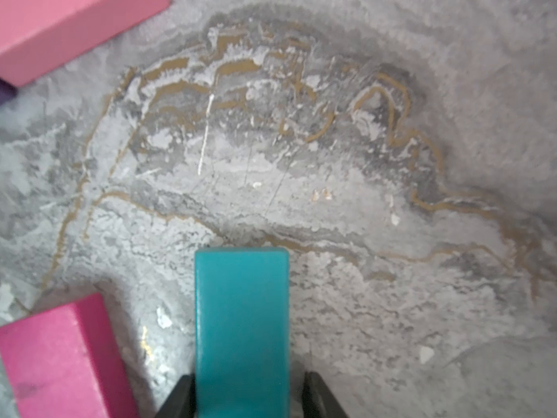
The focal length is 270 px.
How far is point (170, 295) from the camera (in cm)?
9.7
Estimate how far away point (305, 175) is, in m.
0.095
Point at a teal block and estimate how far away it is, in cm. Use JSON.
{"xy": [241, 278], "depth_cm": 7.9}
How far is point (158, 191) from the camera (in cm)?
9.6
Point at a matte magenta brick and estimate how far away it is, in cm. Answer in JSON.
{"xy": [57, 348], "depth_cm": 8.4}
